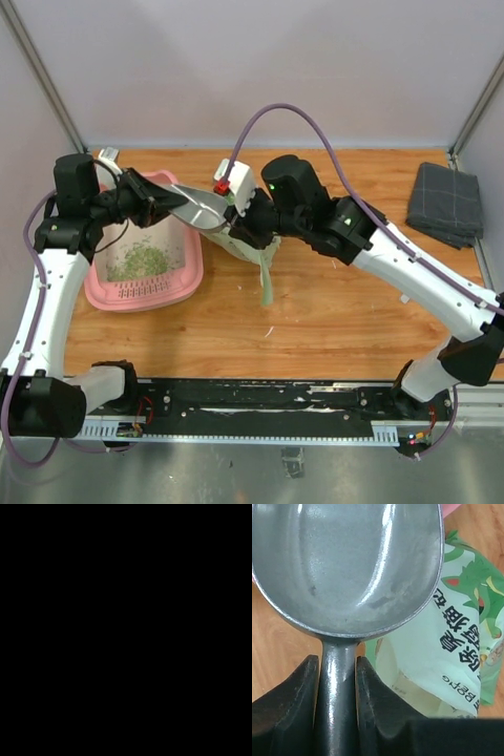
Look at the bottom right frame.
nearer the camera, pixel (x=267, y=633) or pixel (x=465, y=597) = pixel (x=465, y=597)
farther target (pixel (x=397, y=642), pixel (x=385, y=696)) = pixel (x=397, y=642)
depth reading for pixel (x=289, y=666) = 44 centimeters
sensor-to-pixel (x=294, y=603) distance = 13 centimeters
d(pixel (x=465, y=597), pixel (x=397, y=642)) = 11 centimeters
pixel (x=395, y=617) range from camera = 13 centimeters
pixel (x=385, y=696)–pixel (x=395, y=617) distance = 4 centimeters
